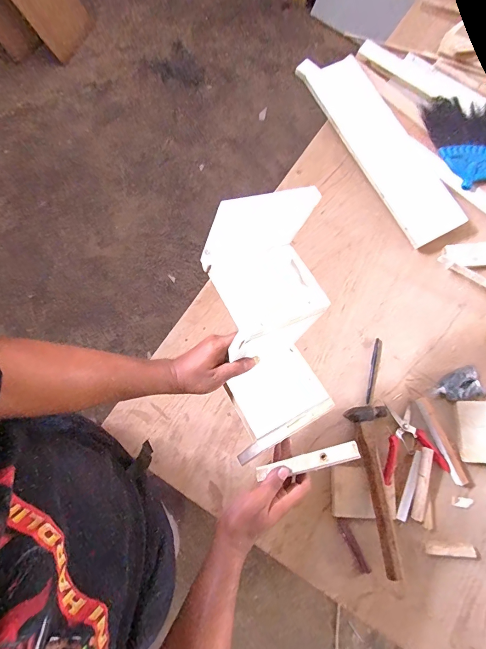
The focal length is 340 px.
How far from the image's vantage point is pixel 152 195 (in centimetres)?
155.6

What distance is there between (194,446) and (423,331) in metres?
0.569

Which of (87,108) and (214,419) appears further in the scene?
(87,108)

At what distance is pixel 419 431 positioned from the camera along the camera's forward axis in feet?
2.365

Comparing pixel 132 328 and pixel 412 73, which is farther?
pixel 132 328

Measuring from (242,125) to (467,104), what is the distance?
1.056m

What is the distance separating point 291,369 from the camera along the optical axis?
1.792 feet

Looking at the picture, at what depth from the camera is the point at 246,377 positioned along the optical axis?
1.696 ft

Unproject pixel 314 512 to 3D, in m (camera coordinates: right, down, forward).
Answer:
(0.143, 0.372, 0.680)

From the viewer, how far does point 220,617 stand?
15.13 inches

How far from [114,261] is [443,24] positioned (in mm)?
1366

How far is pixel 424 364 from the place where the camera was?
0.762m

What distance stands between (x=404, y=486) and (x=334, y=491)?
0.462ft

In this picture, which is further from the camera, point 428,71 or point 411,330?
point 428,71

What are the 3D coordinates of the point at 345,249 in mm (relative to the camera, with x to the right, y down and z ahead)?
(243, -177, 814)

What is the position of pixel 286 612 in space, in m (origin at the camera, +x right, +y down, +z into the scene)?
(0.159, 1.046, 1.244)

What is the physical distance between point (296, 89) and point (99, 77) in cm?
91.1

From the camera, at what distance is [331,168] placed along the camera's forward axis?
85.7 centimetres

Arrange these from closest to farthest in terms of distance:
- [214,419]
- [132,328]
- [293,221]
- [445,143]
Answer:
[293,221]
[214,419]
[445,143]
[132,328]

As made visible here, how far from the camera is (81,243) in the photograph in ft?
4.840

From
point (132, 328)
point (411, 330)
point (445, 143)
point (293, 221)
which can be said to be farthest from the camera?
point (132, 328)

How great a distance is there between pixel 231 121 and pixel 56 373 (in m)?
1.643

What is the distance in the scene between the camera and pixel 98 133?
5.059ft
